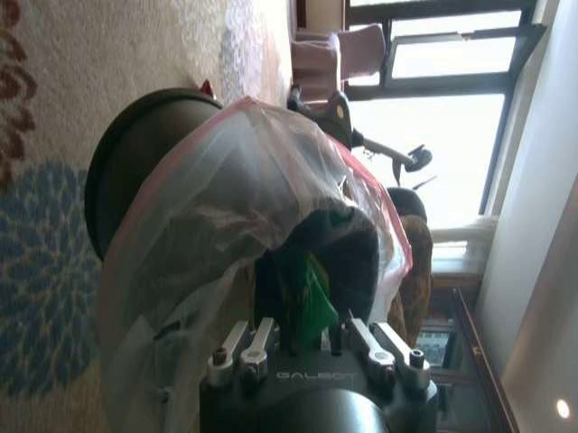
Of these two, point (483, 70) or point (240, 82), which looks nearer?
point (240, 82)

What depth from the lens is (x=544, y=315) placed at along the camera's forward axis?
110.39 inches

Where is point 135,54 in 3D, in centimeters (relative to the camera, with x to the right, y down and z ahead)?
(-30.6, -24.1, 56.7)

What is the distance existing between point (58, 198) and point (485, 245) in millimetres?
4312

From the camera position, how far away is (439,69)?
312.4 cm

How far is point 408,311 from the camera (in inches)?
67.87

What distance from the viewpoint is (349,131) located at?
2.490m

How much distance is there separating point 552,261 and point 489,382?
1.059 m

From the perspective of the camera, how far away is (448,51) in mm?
3030

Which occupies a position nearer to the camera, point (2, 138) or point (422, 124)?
point (2, 138)

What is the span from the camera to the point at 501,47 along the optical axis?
295.8cm

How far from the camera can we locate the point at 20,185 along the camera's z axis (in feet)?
1.188

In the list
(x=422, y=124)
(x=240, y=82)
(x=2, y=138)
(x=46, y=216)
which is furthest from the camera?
(x=422, y=124)

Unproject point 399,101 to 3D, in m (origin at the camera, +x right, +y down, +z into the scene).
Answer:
(1.208, -1.005, 3.315)

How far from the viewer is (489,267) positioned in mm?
3603

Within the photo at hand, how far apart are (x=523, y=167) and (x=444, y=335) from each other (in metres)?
1.637

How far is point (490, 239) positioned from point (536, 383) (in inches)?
50.20

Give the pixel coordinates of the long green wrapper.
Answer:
[312, 292]
